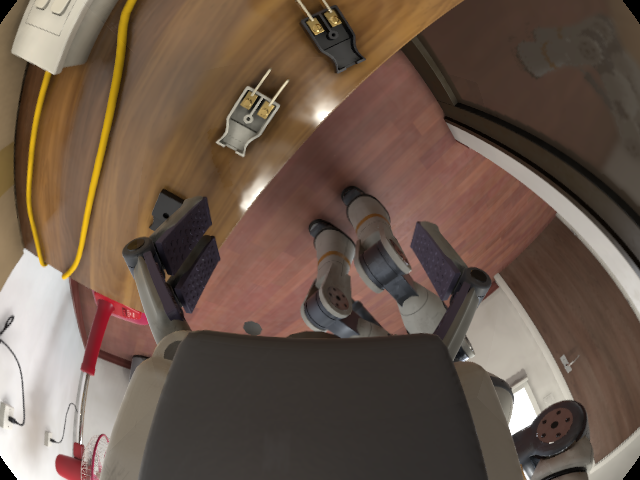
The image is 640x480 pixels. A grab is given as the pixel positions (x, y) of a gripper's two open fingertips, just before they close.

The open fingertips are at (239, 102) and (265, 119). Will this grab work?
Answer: No

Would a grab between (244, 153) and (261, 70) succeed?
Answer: No

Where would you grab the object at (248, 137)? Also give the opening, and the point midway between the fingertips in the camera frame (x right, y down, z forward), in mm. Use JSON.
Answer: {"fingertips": [[222, 94], [282, 129]], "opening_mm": 47, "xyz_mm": [-43, -82, 129]}

